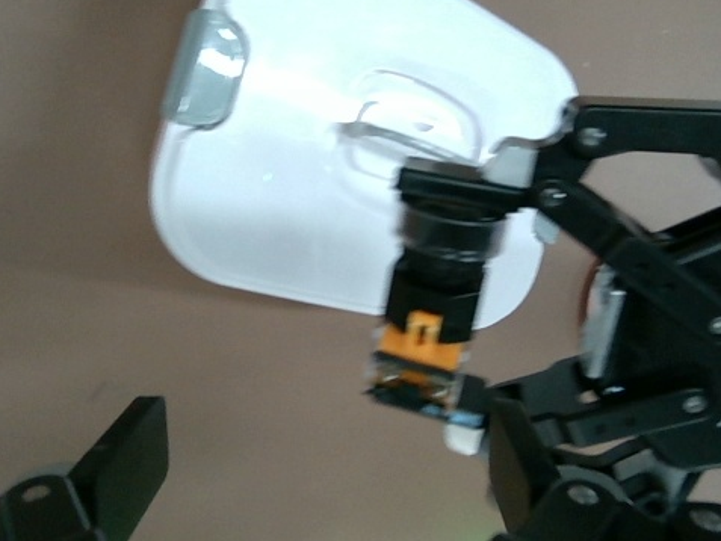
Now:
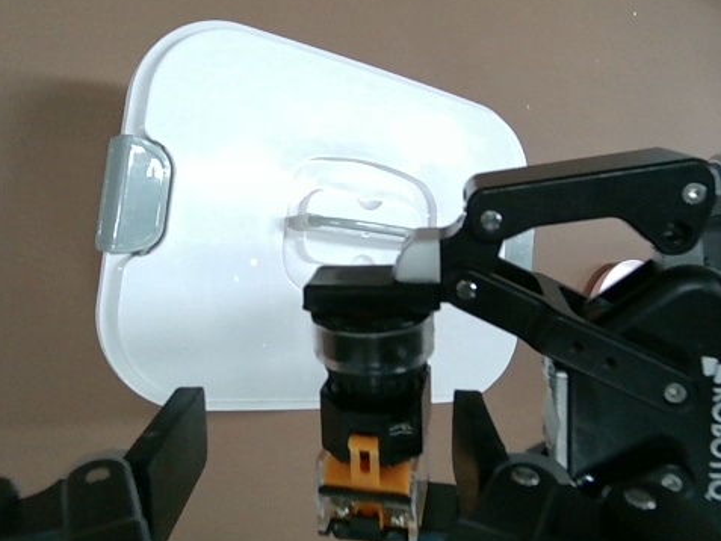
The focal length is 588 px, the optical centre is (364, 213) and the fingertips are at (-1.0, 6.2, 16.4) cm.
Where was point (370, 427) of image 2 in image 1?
[434, 305]
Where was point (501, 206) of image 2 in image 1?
[604, 125]
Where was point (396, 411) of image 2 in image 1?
[459, 296]
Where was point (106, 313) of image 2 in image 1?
[164, 178]
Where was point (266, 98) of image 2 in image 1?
[346, 1]
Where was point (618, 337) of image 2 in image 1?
[682, 267]
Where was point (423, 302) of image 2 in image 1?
[505, 203]
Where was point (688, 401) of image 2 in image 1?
out of view
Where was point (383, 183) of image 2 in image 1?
[437, 108]
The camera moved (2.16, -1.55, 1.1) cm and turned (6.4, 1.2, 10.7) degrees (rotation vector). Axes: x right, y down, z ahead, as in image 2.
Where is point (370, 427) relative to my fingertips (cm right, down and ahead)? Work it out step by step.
In image 1: (434, 305)
Lens distortion: small
With the camera's turn undone = (434, 305) rotated by (-6.4, -1.2, -10.7) degrees = (445, 359)
Shift in x = 445 - 370 = 75 px
Pixels from centre = 445 - 364 = 81 px
Depth = (focal length * move right - pixels from centre * move ahead) / shift = (588 * 2.16 - 81 * 1.1) / 75 = (1270.08 - 89.1) / 75 = 1180.98 / 75 = 15.7 cm
Right of the camera = (x - centre x) * depth / focal length = (370 - 364) * 15.7 / 588 = 0.2 cm
Down from the camera = (y - centre y) * depth / focal length = (427 - 213) * 15.7 / 588 = 5.7 cm
From the fingertips = (right, down, depth) - fingertips = (0.2, 5.7, 15.7) - (-1.0, 6.2, 16.4) = (1.2, -0.5, -0.7) cm
If I closed now, would that point be between the fingertips? yes
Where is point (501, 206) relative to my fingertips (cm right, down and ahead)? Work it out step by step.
In image 1: (604, 125)
Lens distortion: small
With the camera's turn undone = (604, 125) rotated by (-6.4, -1.2, -10.7) degrees = (573, 151)
Shift in x = 573 - 501 = 72 px
Pixels from centre = 573 - 364 = 209 px
Depth = (focal length * move right - pixels from centre * move ahead) / shift = (588 * 2.16 - 209 * 1.1) / 72 = (1270.08 - 229.9) / 72 = 1040.18 / 72 = 14.4 cm
Right of the camera = (x - centre x) * depth / focal length = (501 - 364) * 14.4 / 588 = 3.4 cm
Down from the camera = (y - centre y) * depth / focal length = (206 - 213) * 14.4 / 588 = -0.2 cm
From the fingertips = (right, down, depth) - fingertips = (3.4, -0.2, 14.4) - (-1.0, 6.2, 16.4) = (4.4, -6.4, -2.0) cm
If I closed now, would that point be between the fingertips? no
